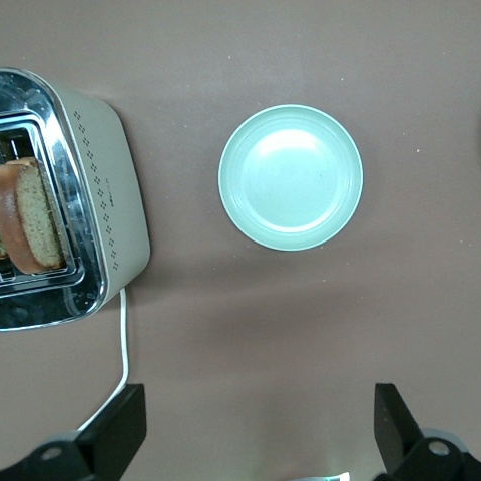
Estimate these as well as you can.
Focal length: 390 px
(1) Based on the wrist camera, what up or down move of the end effector aligns it with the beige toaster?
Solution: 89 millimeters up
(2) how far left or right do the fingers have to go to be in line with the mint-green plate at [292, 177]
Solution: 19 millimeters right
(3) Identify whether the beige toaster is left or right of the gripper in the image.
Solution: left
